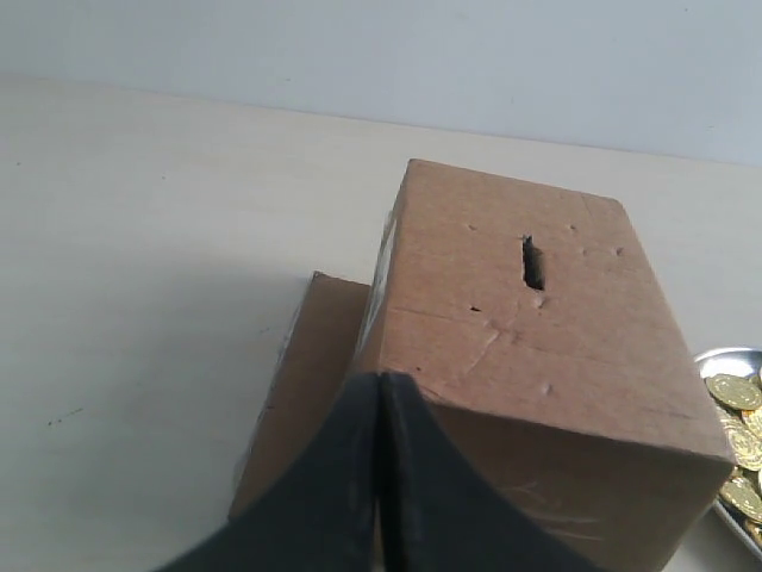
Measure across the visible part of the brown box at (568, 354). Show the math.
Actual span ≈ 18.9 cm
Edge pixels: (394, 206), (720, 484)
Span in the image = √((720 - 394)² + (484 - 206)²) = 428 px
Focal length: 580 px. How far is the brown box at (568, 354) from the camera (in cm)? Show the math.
Depth = focal length × actual span / span in the image = 580 × 18.9 / 428 = 25.6 cm
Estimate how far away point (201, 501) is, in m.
0.274
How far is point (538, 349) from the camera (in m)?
0.235
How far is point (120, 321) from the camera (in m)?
0.358
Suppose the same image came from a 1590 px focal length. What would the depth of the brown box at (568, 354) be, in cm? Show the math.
Depth = focal length × actual span / span in the image = 1590 × 18.9 / 428 = 70.2 cm
